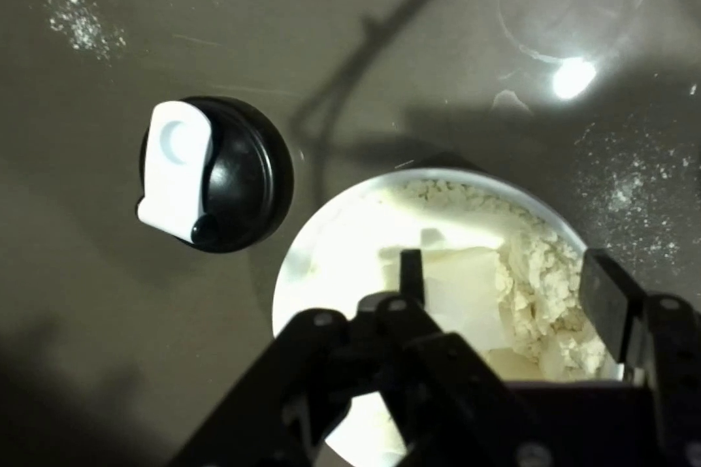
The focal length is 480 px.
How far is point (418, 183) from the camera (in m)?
0.209
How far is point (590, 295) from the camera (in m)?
0.159
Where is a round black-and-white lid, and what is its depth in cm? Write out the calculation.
Location: (222, 174)
Edges: (210, 252), (223, 98)
Size in pixels = sqrt((223 - 210)^2 + (252 - 98)^2) = 155 px
Actual size ≈ 9.1 cm
Distance = focal length * actual size / size in pixels = 480 * 9.1 / 155 = 28.2 cm
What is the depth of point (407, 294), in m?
0.131
